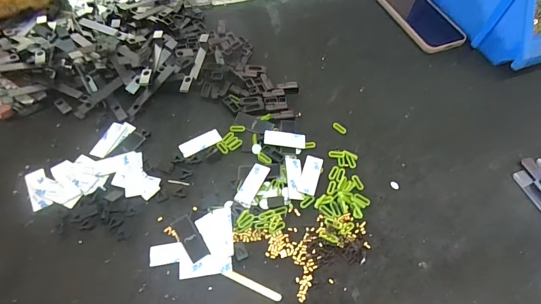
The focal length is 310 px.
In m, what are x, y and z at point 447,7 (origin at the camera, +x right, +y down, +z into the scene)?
(0.293, -0.239, 0.514)

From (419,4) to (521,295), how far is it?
0.487 meters

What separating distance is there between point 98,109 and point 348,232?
341 millimetres

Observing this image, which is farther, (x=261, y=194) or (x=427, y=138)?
(x=427, y=138)

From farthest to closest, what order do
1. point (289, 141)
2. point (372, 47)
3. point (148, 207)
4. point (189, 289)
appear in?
point (372, 47), point (289, 141), point (148, 207), point (189, 289)

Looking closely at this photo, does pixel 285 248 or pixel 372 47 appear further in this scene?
pixel 372 47

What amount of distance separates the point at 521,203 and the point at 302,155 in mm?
257

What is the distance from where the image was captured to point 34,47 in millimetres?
415

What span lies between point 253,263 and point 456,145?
0.290 metres

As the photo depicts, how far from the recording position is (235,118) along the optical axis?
40.5cm

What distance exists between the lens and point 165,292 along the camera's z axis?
0.299 metres

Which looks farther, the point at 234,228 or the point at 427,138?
the point at 427,138

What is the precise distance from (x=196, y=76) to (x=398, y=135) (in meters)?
0.279

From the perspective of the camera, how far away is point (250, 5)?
1.740ft

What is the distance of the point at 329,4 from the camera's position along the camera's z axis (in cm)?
53.9

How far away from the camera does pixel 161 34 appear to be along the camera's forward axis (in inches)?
17.24

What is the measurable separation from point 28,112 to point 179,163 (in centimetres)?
21.8

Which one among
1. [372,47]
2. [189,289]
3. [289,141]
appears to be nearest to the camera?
[189,289]

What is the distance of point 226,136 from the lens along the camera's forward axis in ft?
1.288

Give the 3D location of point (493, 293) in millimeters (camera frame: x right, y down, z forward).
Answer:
(223, 141, 310)

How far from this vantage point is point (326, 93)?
1.438ft

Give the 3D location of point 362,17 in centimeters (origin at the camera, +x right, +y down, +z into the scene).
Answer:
(15.5, -22.6, 52.2)

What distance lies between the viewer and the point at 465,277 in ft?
1.036
